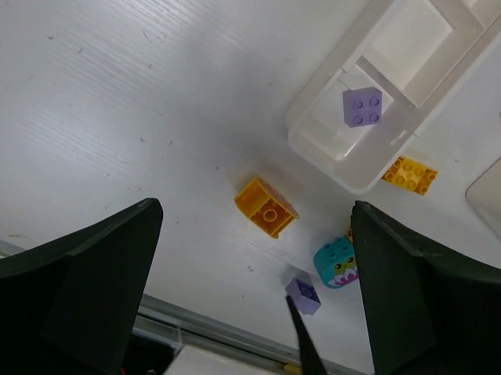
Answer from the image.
<question>The camera is staying still. Which way should the teal rounded lego at 335,259 move so it's centred from side to side in the photo?</question>
<answer>left</answer>
<question>With the gripper fingers opening to 0.06 m, is the small purple brick at 364,102 too wide to fit between them? Reply YES or NO.</question>
<answer>NO</answer>
<question>Relative to the small purple brick at 364,102, how far left/right, up/down and forward/back is the teal rounded lego at 335,259, using the camera's directions? Report lengths in m. Count left and down and forward as positive.</question>
<answer>(+0.015, +0.162, +0.057)</answer>
